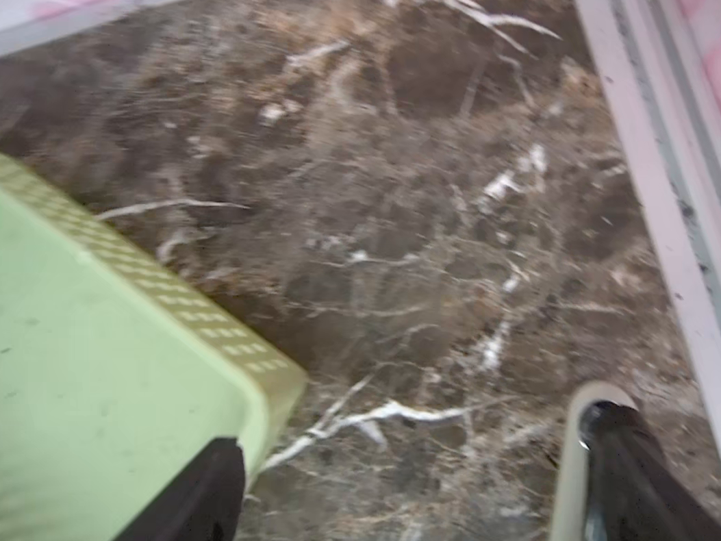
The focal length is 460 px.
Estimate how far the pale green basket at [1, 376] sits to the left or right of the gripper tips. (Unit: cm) 27.1 centimeters to the left
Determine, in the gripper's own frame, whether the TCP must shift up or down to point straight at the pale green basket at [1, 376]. down
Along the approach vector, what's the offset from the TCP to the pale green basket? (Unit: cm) 15.6 centimeters
